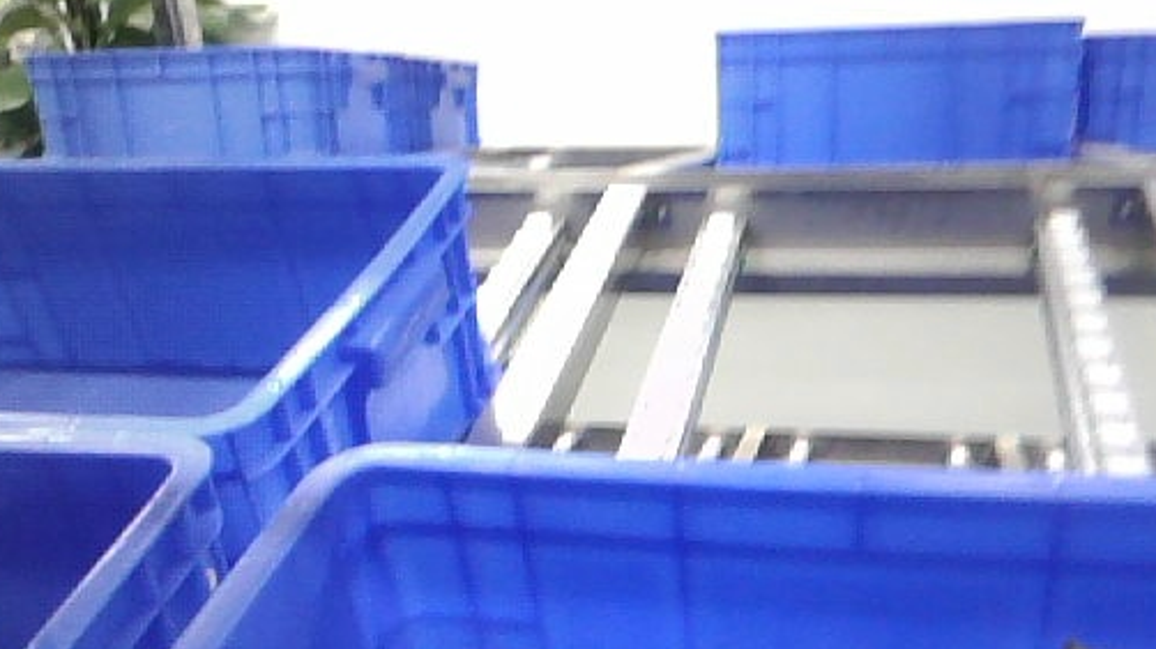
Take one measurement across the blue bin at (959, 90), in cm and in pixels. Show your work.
Real size ≈ 42.0 cm
Edges: (719, 102), (1078, 89)
Size in the image = √((1078 − 719)² + (102 − 89)²) = 359 px
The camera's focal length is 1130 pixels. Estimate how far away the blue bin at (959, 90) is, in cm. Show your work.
Distance from the camera = focal length × real size / size in the image = 1130 × 42.0 / 359 = 132.2 cm
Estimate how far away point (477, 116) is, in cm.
200.5
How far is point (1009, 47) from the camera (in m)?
1.319
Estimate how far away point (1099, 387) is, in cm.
75.9
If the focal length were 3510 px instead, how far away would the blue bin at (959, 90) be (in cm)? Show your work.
Distance from the camera = focal length × real size / size in the image = 3510 × 42.0 / 359 = 410.6 cm
